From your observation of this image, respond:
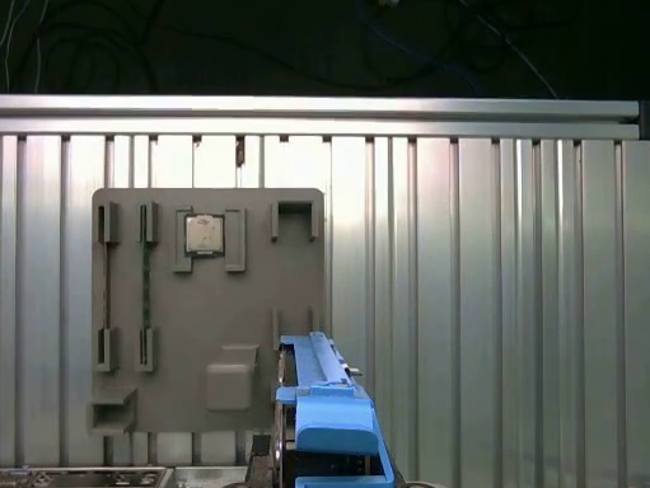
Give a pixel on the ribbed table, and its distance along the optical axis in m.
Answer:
(523,333), 0.481 m

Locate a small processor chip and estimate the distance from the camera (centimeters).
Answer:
(205, 234), 43.9 centimeters

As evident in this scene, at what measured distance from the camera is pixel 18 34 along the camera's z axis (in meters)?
1.278

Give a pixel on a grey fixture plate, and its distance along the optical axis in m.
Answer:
(205, 333), 0.441 m

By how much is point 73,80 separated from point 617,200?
4.192ft

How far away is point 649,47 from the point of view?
4.683 feet

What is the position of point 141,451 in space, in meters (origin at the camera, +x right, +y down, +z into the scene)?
(-0.166, 0.188, 0.437)

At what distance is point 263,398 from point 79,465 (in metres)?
0.178

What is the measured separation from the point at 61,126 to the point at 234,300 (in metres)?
0.225

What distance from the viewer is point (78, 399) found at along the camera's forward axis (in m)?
0.435

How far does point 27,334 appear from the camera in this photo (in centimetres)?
43.4

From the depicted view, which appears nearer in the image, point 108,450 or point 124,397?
point 124,397

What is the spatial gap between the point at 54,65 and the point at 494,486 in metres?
1.372

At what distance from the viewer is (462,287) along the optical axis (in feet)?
1.569

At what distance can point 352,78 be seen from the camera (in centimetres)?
135.0

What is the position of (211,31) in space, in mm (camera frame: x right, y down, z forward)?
(-297, -556, 1316)

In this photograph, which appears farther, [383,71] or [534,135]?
[383,71]

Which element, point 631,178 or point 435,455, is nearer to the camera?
point 435,455

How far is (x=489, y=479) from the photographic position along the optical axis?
0.468 m

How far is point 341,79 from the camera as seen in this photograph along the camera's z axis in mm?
1346
